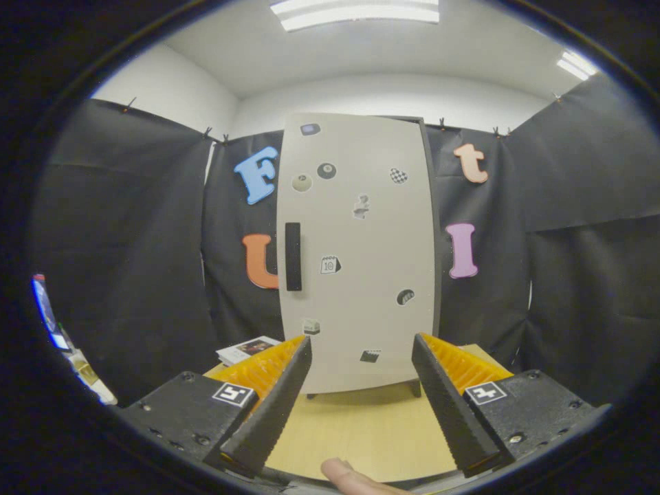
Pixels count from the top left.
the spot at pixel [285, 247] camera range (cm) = 43
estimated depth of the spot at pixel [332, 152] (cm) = 46
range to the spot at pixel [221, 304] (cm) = 110
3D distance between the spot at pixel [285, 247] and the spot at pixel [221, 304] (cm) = 92
